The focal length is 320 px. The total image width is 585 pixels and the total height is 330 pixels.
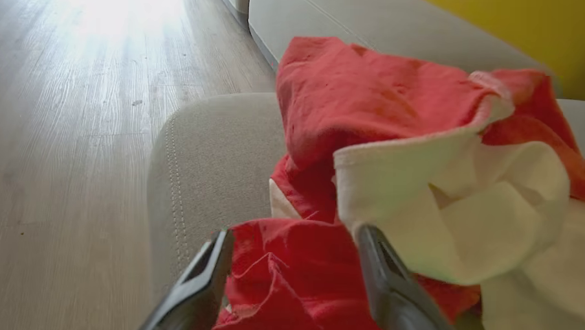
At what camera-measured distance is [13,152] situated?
0.740 m

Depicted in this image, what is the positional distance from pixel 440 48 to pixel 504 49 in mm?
178

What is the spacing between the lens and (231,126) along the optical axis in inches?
12.77

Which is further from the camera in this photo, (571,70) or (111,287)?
(571,70)

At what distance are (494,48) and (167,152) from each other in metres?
0.719

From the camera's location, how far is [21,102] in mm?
893

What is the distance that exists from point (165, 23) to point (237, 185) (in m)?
1.548

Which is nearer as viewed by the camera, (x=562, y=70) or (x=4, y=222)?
(x=4, y=222)

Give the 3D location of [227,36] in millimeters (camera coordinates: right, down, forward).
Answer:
(-305, -601, 1518)

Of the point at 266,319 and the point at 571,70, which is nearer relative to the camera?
the point at 266,319

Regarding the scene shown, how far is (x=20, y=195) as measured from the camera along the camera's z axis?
0.648 m

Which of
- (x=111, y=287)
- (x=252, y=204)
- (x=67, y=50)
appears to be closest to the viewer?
(x=252, y=204)

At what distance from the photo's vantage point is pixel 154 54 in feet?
4.125

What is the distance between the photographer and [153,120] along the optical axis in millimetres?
922

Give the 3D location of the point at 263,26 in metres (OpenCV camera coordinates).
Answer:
(-0.108, -0.520, 1.217)

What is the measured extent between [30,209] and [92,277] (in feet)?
0.755

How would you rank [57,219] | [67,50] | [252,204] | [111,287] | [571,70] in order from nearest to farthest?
1. [252,204]
2. [111,287]
3. [57,219]
4. [571,70]
5. [67,50]

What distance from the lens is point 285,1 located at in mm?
1042

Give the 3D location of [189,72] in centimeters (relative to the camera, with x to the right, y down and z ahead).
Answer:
(-37.6, -34.0, 118.2)

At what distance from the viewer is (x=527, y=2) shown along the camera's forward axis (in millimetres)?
843

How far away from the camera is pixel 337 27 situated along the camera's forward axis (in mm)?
777

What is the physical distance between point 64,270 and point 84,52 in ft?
3.143

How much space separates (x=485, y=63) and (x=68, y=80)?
1.172 meters
